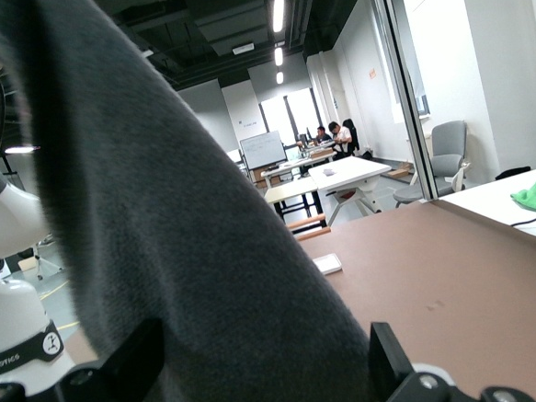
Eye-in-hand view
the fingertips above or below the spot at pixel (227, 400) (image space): Above.
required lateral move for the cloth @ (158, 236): Left.
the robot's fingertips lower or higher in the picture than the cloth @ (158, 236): Lower.
